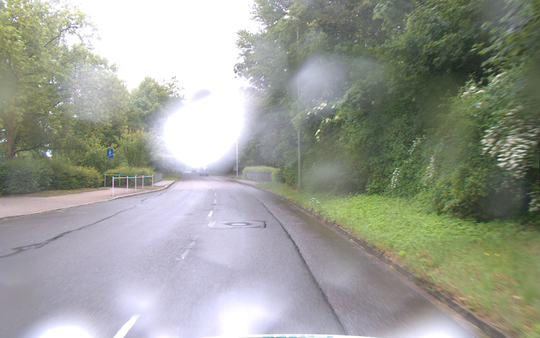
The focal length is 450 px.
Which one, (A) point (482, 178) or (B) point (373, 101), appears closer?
(A) point (482, 178)

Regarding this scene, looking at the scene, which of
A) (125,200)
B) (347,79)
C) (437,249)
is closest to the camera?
(437,249)

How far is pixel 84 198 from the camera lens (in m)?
24.3

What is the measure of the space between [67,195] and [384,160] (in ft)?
59.2

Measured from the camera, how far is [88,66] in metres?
26.2

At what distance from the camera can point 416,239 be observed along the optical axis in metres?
7.82

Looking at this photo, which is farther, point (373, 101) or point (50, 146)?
point (50, 146)

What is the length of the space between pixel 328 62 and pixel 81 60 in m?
14.9

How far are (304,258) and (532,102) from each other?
4191 millimetres

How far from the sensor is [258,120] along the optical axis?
34.8 metres

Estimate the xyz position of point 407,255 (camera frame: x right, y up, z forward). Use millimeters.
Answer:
(2090, -1337, 7158)

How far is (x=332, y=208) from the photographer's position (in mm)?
14534

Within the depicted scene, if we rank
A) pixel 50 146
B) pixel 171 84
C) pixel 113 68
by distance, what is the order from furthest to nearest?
1. pixel 171 84
2. pixel 50 146
3. pixel 113 68

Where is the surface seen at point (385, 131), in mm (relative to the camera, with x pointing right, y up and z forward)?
(4036, 1190, 16461)

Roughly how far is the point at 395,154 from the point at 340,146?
273 cm

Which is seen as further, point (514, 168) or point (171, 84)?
point (171, 84)

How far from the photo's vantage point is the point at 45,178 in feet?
85.5

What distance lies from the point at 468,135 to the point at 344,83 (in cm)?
1183

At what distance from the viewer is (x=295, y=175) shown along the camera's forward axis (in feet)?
92.5

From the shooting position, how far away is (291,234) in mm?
10977

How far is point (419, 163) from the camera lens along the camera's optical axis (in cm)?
1481

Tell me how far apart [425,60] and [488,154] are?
765cm

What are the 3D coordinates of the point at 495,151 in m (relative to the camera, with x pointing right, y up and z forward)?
(3.62, 0.23, 7.44)
